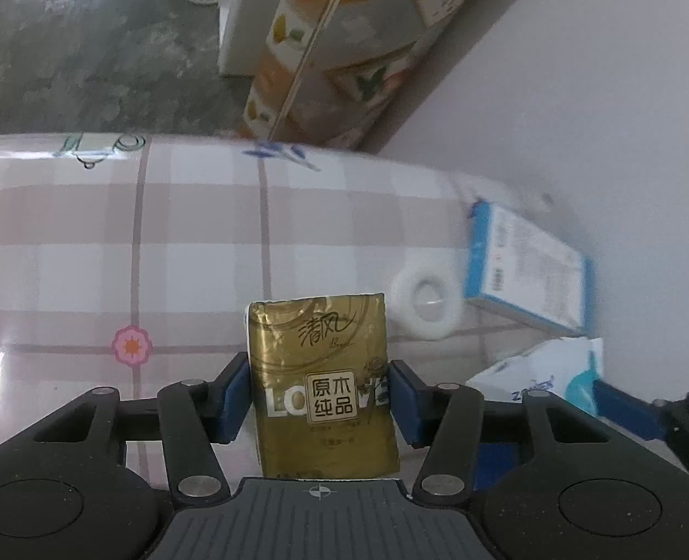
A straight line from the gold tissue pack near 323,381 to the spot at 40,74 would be eight hundred ninety-three millimetres long.
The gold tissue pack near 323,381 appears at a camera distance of one hundred thirty-one millimetres.
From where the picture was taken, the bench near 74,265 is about one hundred eighty-four millimetres away.
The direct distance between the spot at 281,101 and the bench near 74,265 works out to four hundred thirty-eight millimetres.
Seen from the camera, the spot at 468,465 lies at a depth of sixty-seven millimetres.
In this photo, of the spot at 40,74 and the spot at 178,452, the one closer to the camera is the spot at 178,452.
